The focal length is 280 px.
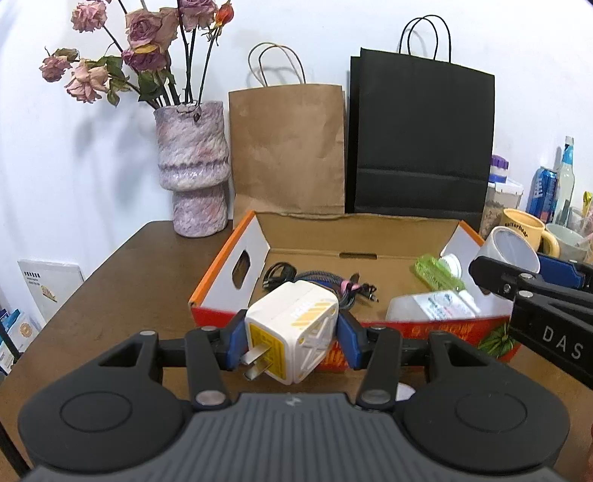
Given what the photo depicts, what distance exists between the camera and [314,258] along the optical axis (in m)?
0.427

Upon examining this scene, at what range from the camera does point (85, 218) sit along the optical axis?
0.620 meters

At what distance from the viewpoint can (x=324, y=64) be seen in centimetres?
45.8

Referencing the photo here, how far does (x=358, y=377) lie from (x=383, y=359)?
0.179 meters

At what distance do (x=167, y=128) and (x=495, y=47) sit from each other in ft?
2.283

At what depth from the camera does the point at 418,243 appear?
0.414 metres

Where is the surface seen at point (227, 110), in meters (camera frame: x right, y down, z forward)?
(-0.133, -0.253, 0.496)

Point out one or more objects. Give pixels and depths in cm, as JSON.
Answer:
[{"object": "brown paper bag", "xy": [288, 149], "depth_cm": 47.0}, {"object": "black paper bag", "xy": [421, 137], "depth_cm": 40.7}, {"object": "white bottle", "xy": [432, 306], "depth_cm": 25.1}, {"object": "tape roll", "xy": [511, 246], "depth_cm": 15.7}, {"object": "green bottle", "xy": [436, 274], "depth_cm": 34.1}, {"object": "open cardboard box", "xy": [227, 281], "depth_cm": 28.8}]

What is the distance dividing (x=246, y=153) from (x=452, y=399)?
0.498 meters

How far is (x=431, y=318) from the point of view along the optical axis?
23.4cm

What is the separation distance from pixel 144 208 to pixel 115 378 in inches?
25.20

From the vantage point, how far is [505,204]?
44.4 centimetres

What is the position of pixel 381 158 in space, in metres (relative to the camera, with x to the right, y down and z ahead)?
(0.136, -0.132, 0.425)

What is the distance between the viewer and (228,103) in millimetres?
495

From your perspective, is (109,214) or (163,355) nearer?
(163,355)

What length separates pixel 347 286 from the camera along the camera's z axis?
12.93 inches

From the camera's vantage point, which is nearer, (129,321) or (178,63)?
(129,321)

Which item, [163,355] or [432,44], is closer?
[163,355]
